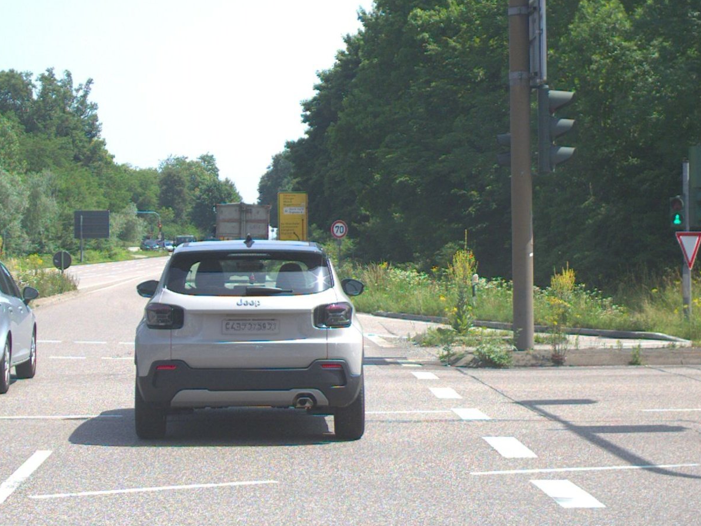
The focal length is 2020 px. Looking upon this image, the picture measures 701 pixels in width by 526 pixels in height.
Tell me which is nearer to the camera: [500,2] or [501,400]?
[501,400]

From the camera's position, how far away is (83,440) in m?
15.5

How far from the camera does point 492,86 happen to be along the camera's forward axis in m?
64.7

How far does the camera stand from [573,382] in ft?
75.5

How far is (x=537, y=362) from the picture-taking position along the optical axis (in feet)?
86.1

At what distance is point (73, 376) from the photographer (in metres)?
23.4

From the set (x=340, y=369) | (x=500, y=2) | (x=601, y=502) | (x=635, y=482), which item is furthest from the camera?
(x=500, y=2)

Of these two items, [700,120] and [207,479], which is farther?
[700,120]

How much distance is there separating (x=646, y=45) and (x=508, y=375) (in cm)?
2940

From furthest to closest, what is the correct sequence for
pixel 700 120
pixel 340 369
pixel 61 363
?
1. pixel 700 120
2. pixel 61 363
3. pixel 340 369

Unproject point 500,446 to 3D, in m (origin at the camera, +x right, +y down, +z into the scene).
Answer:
(1.13, 1.38, 15.31)

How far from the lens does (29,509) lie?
11.4 meters

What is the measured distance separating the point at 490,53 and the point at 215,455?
50403 mm

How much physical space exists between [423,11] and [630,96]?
53.7 feet

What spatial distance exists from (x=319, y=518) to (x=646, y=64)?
42.9 m

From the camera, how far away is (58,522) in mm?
10876

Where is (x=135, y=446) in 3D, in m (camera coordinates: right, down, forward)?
(-1.62, 1.37, 15.12)

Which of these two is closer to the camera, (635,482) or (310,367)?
(635,482)

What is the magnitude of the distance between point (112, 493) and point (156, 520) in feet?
4.40

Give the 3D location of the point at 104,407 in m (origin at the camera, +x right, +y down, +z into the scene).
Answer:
(-2.32, 1.35, 18.93)

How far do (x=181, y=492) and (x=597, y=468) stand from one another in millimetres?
3149

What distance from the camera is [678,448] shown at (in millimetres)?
15176

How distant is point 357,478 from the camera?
1305cm
